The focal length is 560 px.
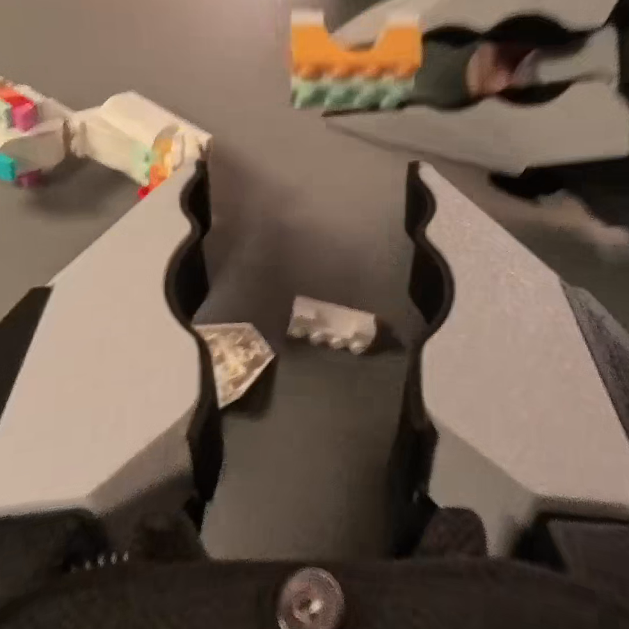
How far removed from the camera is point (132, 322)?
0.284ft

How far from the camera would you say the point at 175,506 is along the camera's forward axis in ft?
0.25

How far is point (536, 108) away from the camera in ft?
0.54

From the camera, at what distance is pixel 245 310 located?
0.22 metres

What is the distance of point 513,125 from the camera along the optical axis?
0.539 ft

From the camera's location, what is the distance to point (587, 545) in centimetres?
6.4

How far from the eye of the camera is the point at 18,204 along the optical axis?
0.22 metres

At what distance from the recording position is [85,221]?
0.743 ft

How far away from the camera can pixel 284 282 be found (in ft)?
0.76

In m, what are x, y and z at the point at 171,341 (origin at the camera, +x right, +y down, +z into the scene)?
(-0.021, 0.003, 0.084)

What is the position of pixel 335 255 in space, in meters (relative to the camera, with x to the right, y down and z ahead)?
(0.009, -0.029, 0.247)
